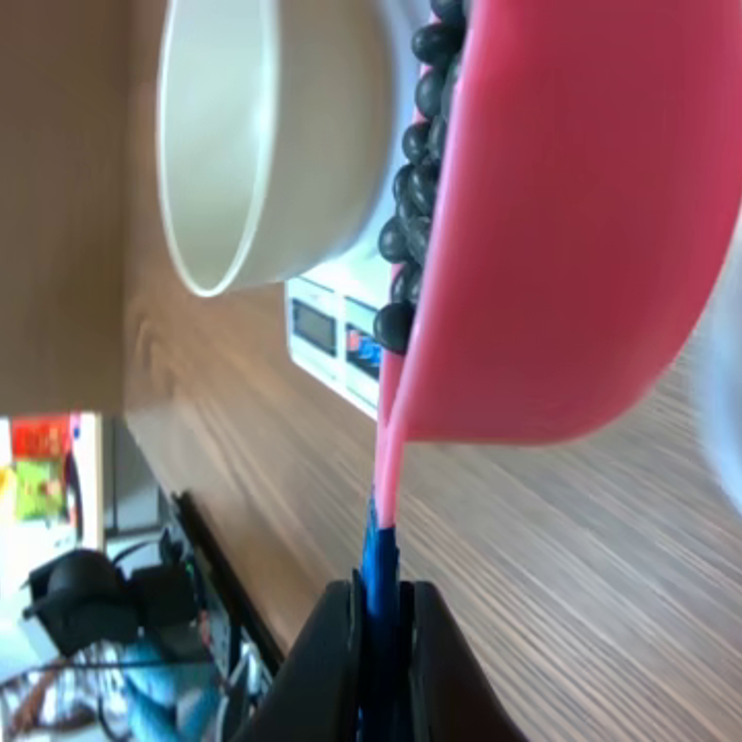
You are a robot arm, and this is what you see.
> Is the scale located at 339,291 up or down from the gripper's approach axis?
down
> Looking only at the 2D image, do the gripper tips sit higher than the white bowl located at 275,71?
no
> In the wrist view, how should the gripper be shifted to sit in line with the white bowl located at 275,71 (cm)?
3.9 centimeters to the left, then 6.9 centimeters up
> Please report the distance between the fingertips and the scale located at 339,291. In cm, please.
approximately 29.1 centimeters
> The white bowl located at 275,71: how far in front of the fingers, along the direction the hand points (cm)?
approximately 18.2 centimeters
